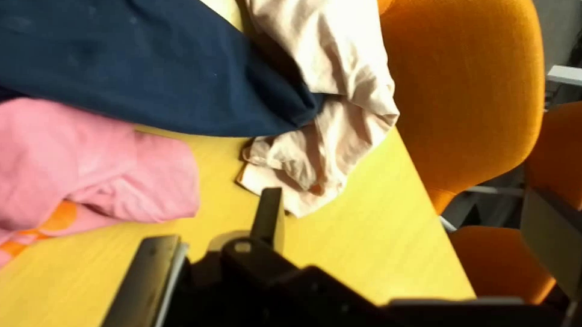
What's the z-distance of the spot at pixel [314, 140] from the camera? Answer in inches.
Around 20.4 in.
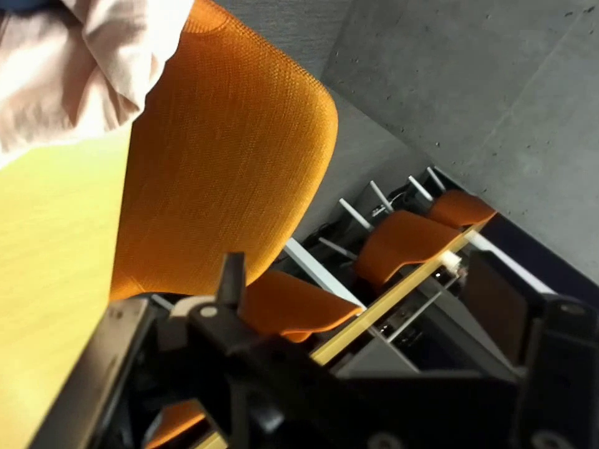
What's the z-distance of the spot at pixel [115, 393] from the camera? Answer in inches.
Around 3.4 in.
